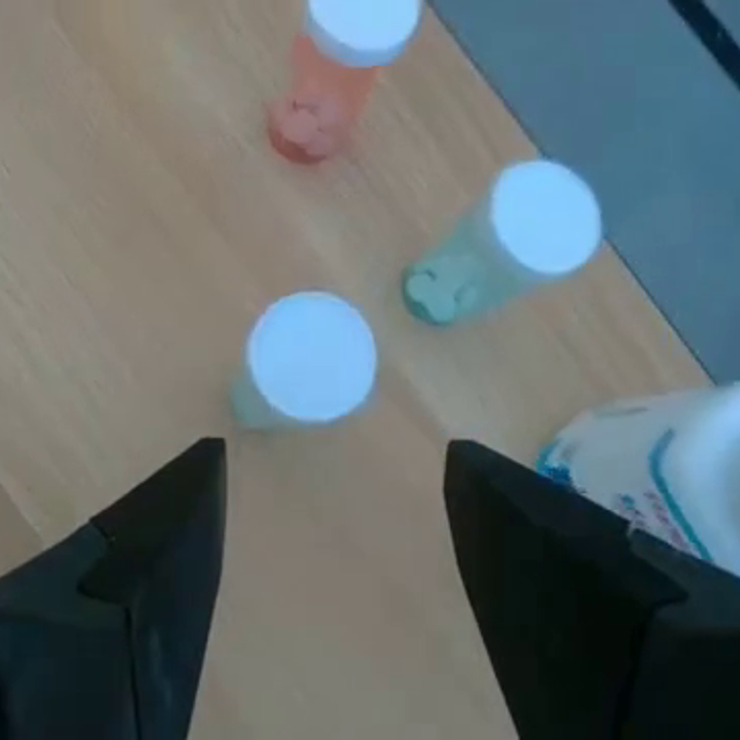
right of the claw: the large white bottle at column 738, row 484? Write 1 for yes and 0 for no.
1

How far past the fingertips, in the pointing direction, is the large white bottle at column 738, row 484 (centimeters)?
2.3 cm or so.

